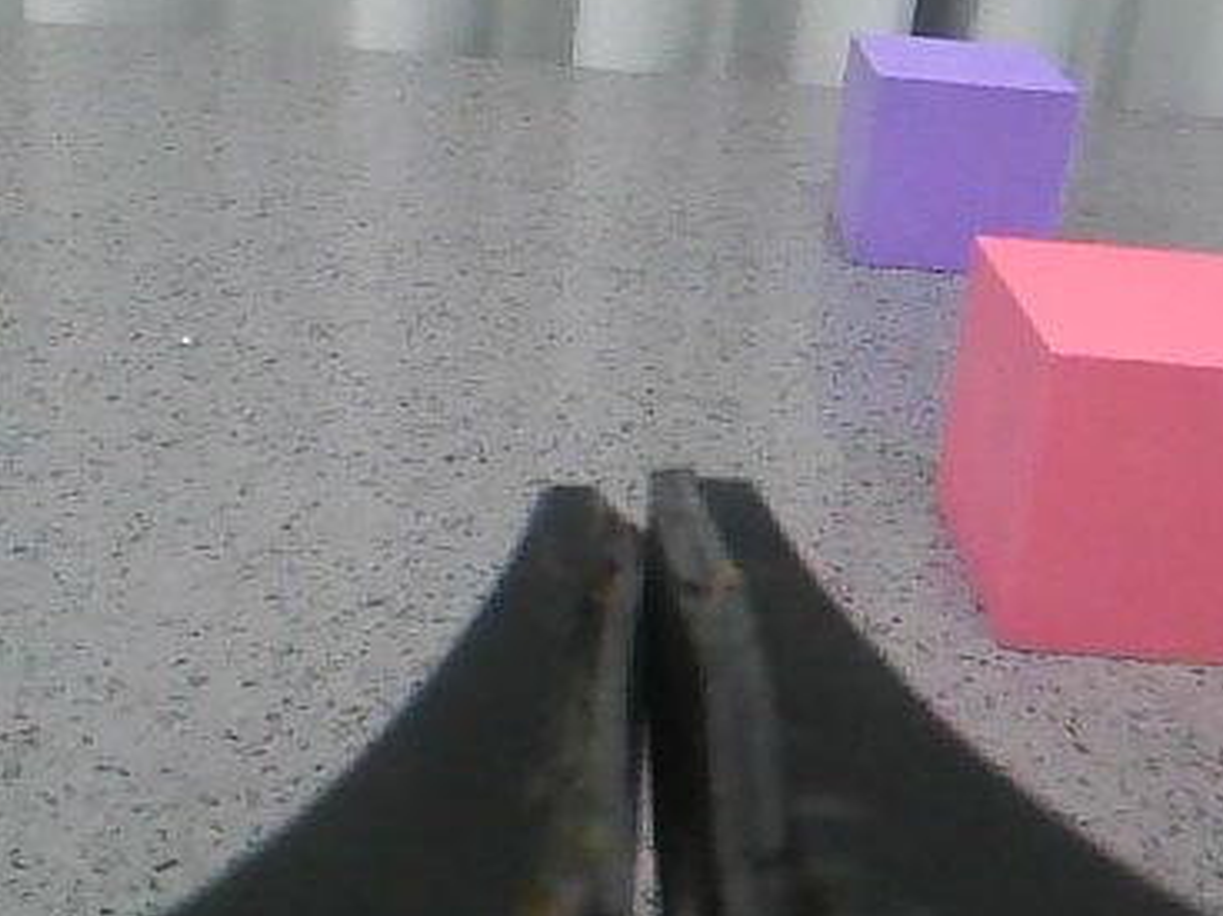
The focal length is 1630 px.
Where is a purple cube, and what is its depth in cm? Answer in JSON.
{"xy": [958, 128], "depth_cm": 48.3}
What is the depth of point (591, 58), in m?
0.714
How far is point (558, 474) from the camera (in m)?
0.353
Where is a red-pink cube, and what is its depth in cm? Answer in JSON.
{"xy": [1158, 434], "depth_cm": 29.0}
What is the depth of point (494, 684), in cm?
9.0
